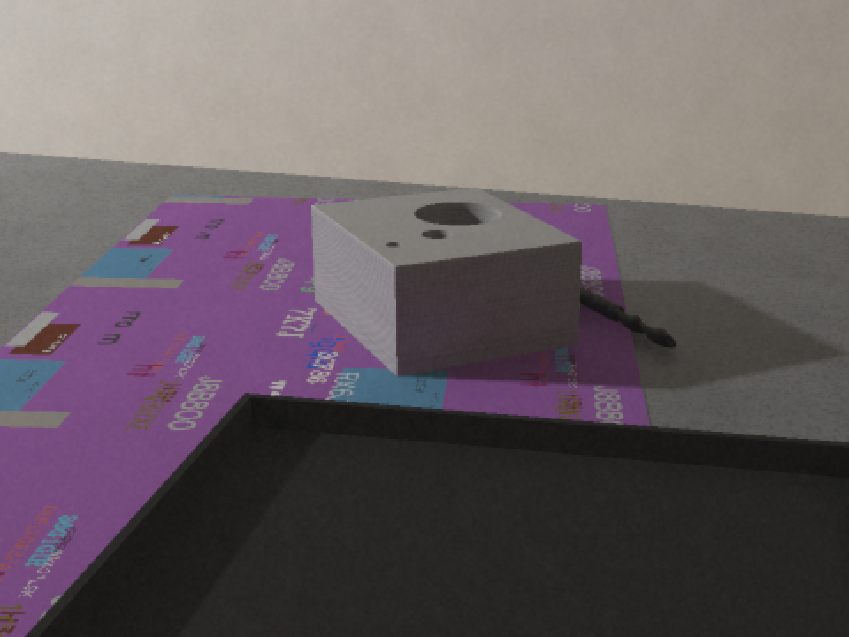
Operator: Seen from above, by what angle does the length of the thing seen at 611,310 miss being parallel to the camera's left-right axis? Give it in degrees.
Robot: Roughly 63 degrees
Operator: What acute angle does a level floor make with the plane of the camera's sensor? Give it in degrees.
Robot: Roughly 70 degrees
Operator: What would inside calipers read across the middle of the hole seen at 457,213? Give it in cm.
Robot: Roughly 5 cm
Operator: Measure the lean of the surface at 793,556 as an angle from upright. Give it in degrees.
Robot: Roughly 90 degrees
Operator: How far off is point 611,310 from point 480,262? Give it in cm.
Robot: Roughly 11 cm
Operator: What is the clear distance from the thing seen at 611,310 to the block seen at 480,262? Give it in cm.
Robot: Roughly 3 cm
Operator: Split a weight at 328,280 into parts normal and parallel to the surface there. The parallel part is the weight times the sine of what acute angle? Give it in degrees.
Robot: Roughly 90 degrees
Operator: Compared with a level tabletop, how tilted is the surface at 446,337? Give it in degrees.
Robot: Roughly 90 degrees
